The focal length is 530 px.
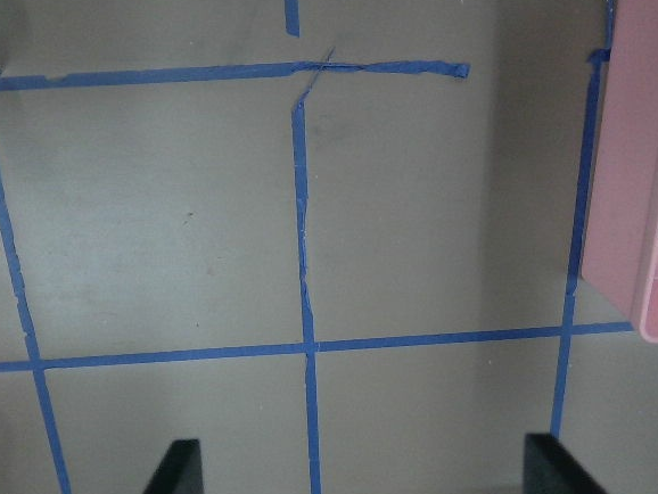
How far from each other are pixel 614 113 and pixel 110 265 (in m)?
0.430

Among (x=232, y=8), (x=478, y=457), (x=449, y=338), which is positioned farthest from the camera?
(x=478, y=457)

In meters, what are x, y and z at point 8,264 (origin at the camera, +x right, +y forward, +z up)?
(-0.272, 0.442, -0.015)

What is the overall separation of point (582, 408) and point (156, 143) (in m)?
0.467

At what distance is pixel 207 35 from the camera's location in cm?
40.2

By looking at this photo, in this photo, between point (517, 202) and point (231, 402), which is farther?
point (231, 402)

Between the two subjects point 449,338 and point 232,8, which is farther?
point 449,338

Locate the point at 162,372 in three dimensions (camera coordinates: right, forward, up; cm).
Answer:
(-15.3, 48.1, -11.6)

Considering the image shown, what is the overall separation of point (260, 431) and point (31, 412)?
214 mm

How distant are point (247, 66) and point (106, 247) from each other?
19.1 cm

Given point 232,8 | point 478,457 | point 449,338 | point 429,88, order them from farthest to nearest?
point 478,457 → point 449,338 → point 429,88 → point 232,8

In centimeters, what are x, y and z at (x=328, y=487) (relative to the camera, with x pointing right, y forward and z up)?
(-0.1, 53.0, -24.4)

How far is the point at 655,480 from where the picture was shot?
555 mm

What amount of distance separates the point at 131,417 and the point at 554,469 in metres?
0.451

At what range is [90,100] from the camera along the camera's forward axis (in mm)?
409

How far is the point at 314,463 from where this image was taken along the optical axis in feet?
1.707

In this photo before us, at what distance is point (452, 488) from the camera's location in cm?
54.0

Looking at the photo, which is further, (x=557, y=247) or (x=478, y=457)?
(x=478, y=457)

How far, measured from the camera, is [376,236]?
0.457m

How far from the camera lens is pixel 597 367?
50.9 centimetres

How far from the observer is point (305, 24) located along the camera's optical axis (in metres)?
0.404

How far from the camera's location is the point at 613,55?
1.386ft

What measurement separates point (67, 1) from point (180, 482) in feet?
1.277
